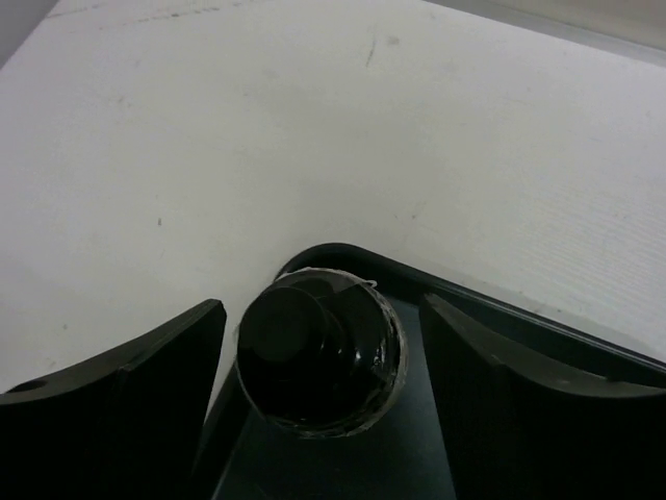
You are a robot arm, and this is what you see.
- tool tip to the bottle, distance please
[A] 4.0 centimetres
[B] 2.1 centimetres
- [A] 4.0 centimetres
